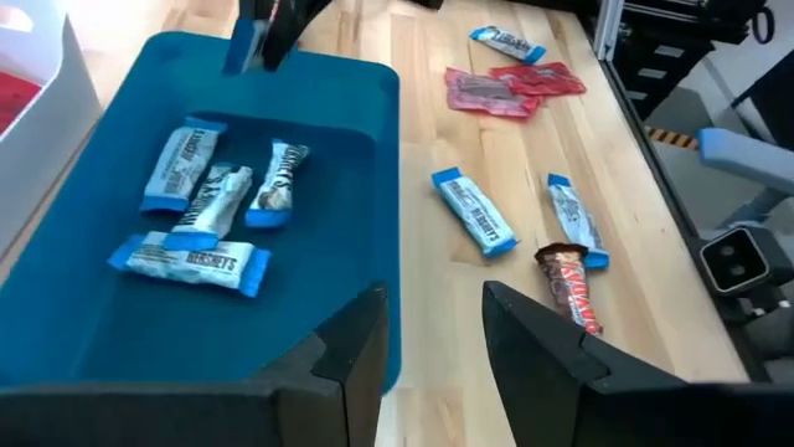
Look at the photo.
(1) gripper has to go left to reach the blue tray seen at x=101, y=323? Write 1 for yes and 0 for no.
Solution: 1
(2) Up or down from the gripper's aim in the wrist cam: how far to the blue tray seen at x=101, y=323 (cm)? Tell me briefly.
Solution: 8.1 cm down.
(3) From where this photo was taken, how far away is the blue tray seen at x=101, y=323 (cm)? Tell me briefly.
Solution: That's 24.0 cm.
